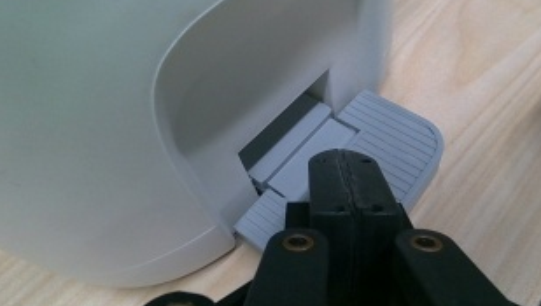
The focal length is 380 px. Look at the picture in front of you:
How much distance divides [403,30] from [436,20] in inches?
0.66

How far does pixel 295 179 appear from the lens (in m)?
0.123

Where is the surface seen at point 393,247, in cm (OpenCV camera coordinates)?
(2.3, 1.8, 7.0)

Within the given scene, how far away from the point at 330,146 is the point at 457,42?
83 millimetres

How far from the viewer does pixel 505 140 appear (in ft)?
0.408

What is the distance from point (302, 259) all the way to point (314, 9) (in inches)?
2.25

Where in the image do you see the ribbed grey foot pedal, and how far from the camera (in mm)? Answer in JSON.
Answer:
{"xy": [375, 142], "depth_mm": 123}

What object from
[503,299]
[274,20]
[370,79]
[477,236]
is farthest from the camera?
[370,79]

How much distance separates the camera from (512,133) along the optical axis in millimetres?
125

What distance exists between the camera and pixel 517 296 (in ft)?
0.310

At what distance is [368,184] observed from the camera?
0.082 meters

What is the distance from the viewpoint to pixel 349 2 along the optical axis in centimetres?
9.7

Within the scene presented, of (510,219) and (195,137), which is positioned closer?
(195,137)

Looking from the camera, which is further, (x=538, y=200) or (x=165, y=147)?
(x=538, y=200)

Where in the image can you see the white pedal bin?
(97, 88)

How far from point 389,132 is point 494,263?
0.051m

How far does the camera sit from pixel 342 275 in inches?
2.91

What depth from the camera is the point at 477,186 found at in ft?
0.383

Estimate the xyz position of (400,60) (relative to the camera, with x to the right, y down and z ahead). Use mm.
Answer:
(56, -40, 161)
